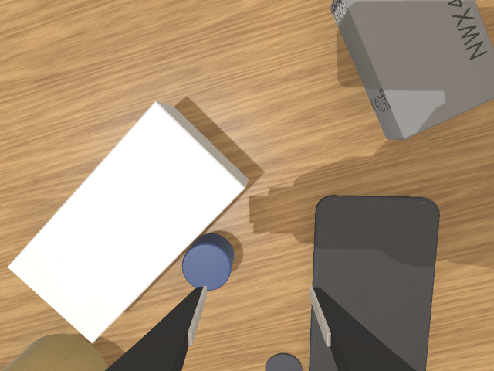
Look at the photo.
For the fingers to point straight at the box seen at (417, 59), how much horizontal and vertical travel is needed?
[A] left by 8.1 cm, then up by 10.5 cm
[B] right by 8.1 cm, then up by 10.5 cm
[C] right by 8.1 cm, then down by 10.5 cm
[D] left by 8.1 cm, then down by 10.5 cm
[B] right by 8.1 cm, then up by 10.5 cm
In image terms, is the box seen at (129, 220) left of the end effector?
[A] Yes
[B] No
[A] Yes
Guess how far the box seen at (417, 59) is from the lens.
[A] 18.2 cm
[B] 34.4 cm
[A] 18.2 cm
